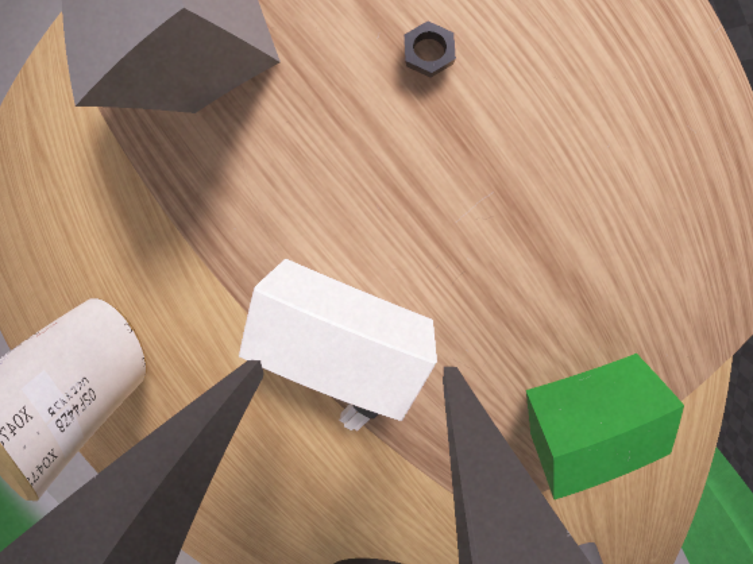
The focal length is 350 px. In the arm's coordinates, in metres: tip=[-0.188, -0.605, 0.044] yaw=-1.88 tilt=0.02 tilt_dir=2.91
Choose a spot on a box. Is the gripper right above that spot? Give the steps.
Box: at (339, 340)
Going straight down, the gripper lands at: (359, 333)
Error right in the image ≈ -0.008 m
Error up in the image ≈ -0.002 m
Image right, in the arm's axes = (cos(yaw), sin(yaw)) = (cos(-1.88), sin(-1.88)) = (-0.304, -0.953)
Image up, in the arm's axes = (-sin(yaw), cos(yaw)) = (0.953, -0.304)
Move = error right × image right + error up × image up = -0.008 × (-0.304, -0.953) + (-0.002) × (0.953, -0.304) = (0.001, 0.008) m
Target = tip + move = (-0.188, -0.605) + (0.001, 0.008) = (-0.187, -0.597) m
Distance to move = √(0.001² + 0.008²) = 0.008 m
Lined up (within 0.02 m)? 0.008 < 0.02, so yes
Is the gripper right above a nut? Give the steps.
Nut: at (435, 35)
Going straight down, the gripper lands at: (359, 333)
Error right in the image ≈ 0.028 m
Error up in the image ≈ 0.112 m
Image right, in the arm's axes = (cos(yaw), sin(yaw)) = (cos(-1.88), sin(-1.88)) = (-0.304, -0.953)
Image up, in the arm's axes = (-sin(yaw), cos(yaw)) = (0.953, -0.304)
Move = error right × image right + error up × image up = 0.028 × (-0.304, -0.953) + 0.112 × (0.953, -0.304) = (0.098, -0.061) m
Target = tip + move = (-0.188, -0.605) + (0.098, -0.061) = (-0.090, -0.666) m
Distance to move = √(0.098² + (-0.061)²) = 0.115 m
Lined up (within 0.02 m)? 0.115 ≥ 0.02, so no
